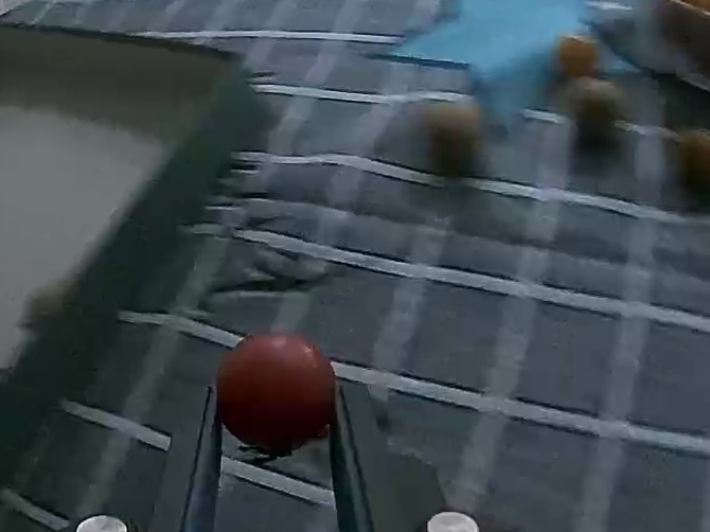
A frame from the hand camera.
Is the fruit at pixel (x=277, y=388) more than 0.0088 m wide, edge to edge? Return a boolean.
true
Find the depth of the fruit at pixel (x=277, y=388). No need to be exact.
0.12 m
